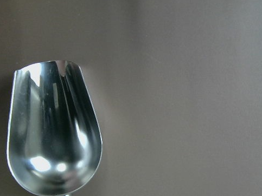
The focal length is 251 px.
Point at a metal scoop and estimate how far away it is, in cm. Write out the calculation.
Position in the image: (54, 135)
Endpoints: (7, 157), (101, 157)
Size in the image = 101 - 7 = 94 px
True size: about 9.5 cm
Distance = focal length * true size / size in the image = 251 * 9.5 / 94 = 25.4 cm
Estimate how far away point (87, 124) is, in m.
0.27
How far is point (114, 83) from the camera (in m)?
0.29
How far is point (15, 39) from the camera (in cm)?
28.0
